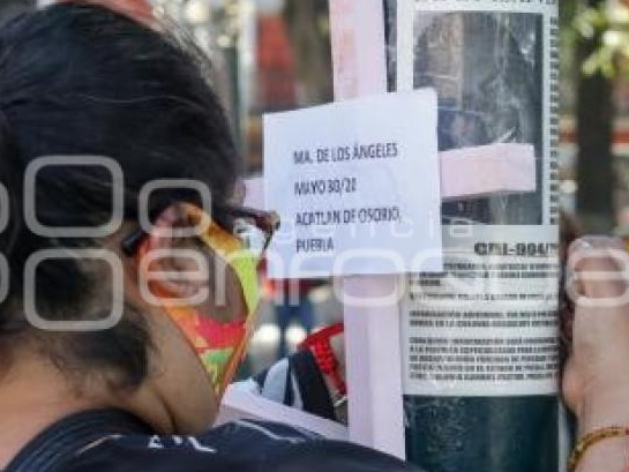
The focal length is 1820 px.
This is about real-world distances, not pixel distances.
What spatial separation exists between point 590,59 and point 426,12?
18.9 metres

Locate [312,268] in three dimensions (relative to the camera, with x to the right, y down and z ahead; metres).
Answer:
(0.00, 0.04, 2.13)

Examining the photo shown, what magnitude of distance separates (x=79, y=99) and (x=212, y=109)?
146 millimetres

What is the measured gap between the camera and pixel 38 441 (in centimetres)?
170

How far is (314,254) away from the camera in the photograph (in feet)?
6.95

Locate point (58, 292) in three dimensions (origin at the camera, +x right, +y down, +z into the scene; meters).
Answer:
(-0.24, 0.05, 1.73)

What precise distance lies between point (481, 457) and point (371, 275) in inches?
9.6

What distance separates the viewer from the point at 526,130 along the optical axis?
210cm

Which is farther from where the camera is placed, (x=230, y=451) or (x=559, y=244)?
(x=559, y=244)

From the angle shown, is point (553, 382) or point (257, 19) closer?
point (553, 382)

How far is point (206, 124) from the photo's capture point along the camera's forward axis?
5.84ft

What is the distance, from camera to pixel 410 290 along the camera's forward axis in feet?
6.84

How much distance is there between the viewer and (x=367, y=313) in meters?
2.09

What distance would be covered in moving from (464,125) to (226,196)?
1.19 ft

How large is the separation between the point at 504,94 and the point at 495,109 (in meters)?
0.02

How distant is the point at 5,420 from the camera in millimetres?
1755

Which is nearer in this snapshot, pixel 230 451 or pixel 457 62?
pixel 230 451

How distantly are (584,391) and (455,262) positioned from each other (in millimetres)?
207

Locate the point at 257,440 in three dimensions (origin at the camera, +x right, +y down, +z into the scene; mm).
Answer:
(-52, 189, 1681)

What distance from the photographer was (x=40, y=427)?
1735 millimetres

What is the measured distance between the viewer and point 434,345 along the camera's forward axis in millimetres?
2088

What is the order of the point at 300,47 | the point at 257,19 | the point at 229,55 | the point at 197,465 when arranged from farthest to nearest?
the point at 257,19
the point at 300,47
the point at 229,55
the point at 197,465

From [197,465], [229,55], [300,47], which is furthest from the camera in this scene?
[300,47]
